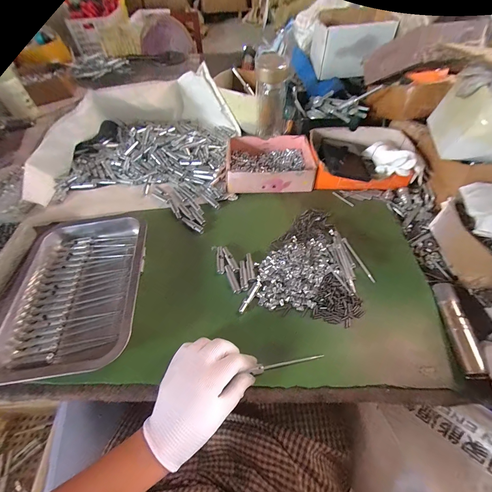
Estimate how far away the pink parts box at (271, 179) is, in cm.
52.6
